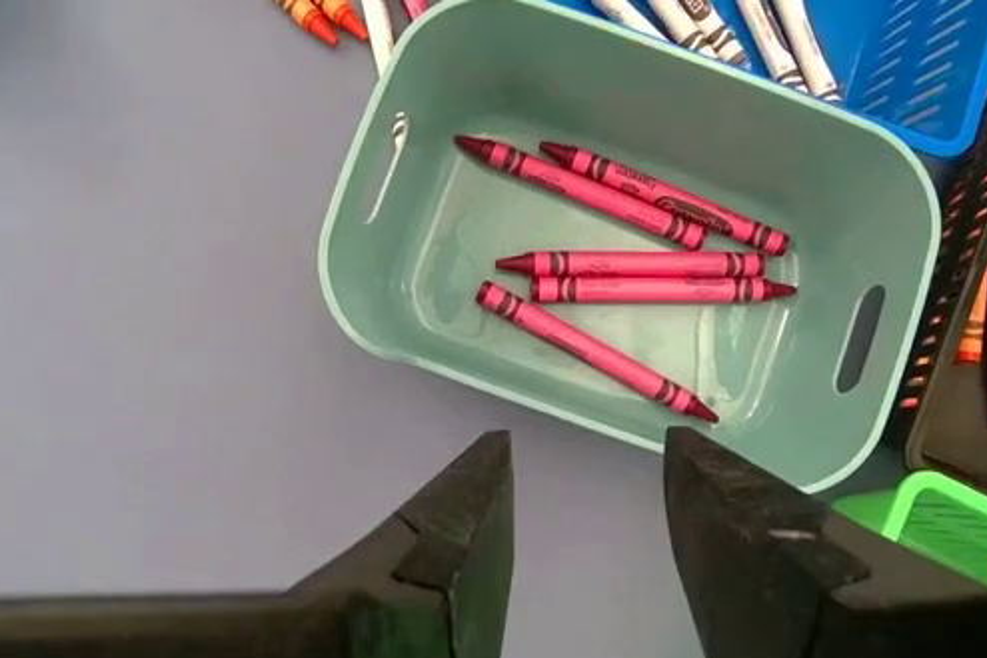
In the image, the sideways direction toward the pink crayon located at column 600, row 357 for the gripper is right.
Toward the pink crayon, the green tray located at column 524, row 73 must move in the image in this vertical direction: down.
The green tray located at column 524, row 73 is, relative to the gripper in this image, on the left.
